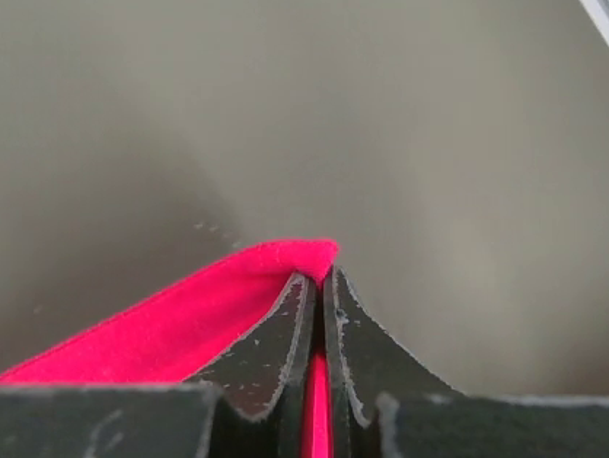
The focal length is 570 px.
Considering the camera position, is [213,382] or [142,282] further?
[142,282]

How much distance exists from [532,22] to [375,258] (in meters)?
0.140

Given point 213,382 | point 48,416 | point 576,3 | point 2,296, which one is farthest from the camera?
point 576,3

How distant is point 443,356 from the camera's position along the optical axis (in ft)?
0.841

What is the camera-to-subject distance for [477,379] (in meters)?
0.256

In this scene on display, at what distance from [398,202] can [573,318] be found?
0.322ft

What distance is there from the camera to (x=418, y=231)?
259 millimetres

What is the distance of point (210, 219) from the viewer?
25.4cm

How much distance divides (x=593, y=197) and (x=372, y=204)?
107 mm

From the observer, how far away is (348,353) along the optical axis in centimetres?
9.0

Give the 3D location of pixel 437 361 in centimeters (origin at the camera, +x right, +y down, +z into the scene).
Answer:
(6.0, 5.9, 25.6)

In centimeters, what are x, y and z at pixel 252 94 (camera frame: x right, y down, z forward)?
(-2.3, -6.1, 25.8)

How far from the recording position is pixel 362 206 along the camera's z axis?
25.8cm

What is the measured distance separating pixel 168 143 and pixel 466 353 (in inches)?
6.43

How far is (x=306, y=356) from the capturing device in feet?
0.298

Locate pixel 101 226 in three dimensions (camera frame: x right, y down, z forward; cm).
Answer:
(-8.8, -0.1, 25.2)

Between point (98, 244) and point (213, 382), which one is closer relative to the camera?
point (213, 382)

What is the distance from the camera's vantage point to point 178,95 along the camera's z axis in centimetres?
25.7

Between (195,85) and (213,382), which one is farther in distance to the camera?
(195,85)

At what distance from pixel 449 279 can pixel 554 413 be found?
0.760 feet

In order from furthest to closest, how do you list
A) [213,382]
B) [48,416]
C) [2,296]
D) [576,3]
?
[576,3]
[2,296]
[213,382]
[48,416]

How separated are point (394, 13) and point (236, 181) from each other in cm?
10.9

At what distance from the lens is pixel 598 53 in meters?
0.269
